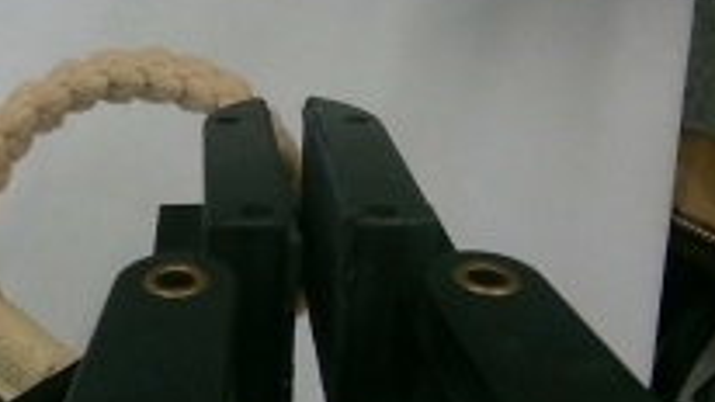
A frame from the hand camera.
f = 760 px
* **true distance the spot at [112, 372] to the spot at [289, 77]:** 0.155 m.
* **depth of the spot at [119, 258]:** 0.177 m.
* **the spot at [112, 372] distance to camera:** 0.061 m.
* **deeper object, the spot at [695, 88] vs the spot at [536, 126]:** The spot at [695, 88].
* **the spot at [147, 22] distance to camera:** 0.211 m.
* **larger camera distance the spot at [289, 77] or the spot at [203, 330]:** The spot at [289, 77].
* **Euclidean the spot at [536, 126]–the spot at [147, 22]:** 0.112 m.
